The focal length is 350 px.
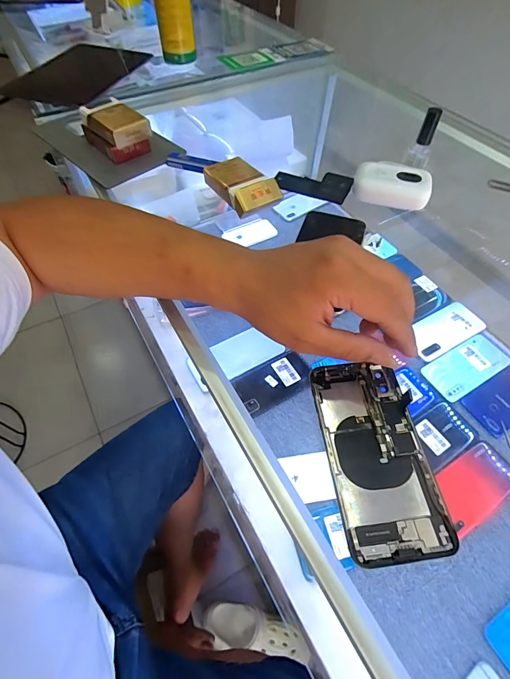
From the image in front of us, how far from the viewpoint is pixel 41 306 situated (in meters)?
1.395

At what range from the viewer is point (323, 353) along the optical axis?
25.0cm

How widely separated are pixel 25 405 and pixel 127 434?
0.823 meters

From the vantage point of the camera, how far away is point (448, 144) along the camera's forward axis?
98.6cm

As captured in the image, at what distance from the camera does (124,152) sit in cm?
46.2

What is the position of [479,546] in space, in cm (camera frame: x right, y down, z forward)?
(29.5, 27.2, 45.6)

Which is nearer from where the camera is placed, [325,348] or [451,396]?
[325,348]

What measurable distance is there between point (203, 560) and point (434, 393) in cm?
70.8

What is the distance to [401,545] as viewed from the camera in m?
0.220

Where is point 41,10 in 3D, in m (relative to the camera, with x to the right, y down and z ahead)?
(-0.643, -0.991, 1.046)

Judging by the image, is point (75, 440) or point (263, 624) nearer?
point (263, 624)

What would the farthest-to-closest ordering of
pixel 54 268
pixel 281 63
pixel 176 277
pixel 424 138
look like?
pixel 281 63
pixel 424 138
pixel 54 268
pixel 176 277

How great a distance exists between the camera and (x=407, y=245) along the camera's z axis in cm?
76.0

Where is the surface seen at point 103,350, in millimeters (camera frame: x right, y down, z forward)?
(-583, 43, 1335)

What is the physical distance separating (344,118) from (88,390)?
46.27 inches

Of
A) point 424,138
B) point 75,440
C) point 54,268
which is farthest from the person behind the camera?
point 75,440

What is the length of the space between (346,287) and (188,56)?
692mm

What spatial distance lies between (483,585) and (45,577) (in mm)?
500

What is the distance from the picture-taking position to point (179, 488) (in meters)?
0.661

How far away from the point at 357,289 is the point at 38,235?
0.890 feet

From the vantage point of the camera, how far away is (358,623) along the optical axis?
208 millimetres

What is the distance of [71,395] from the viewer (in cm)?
126.3
